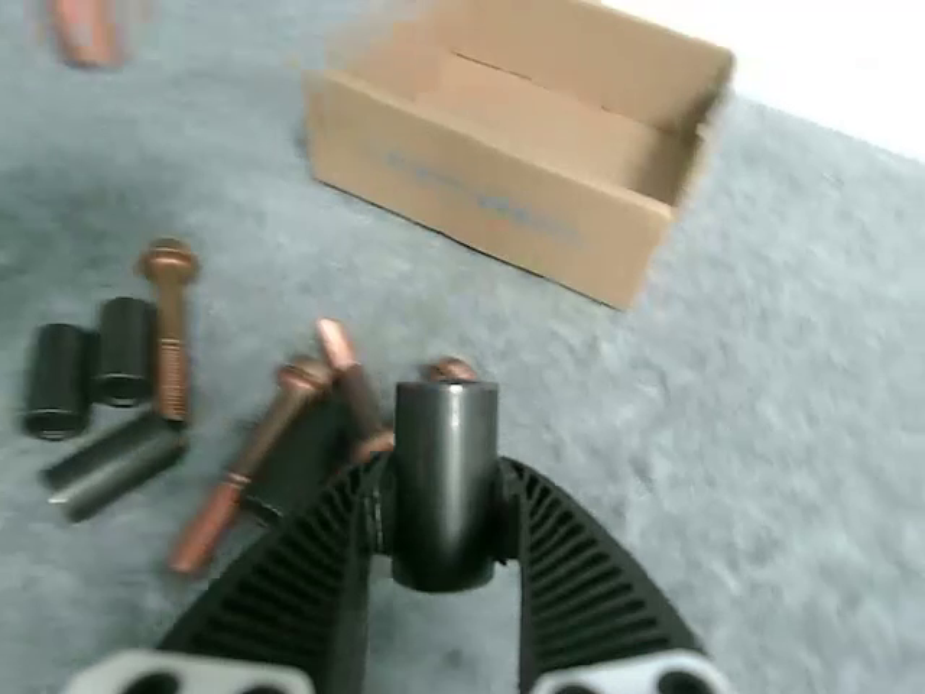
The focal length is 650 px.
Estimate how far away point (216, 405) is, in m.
0.215
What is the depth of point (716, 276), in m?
0.295
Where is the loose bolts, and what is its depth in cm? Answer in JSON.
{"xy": [168, 326], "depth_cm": 22.2}
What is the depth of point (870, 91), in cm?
38.7
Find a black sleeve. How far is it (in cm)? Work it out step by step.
Position in the image: (445, 450)
Edges: (445, 379), (445, 592)
Size in the image = 592 - 379 = 213 px
True size: about 3.8 cm
Depth = focal length * true size / size in the image = 650 * 3.8 / 213 = 11.6 cm
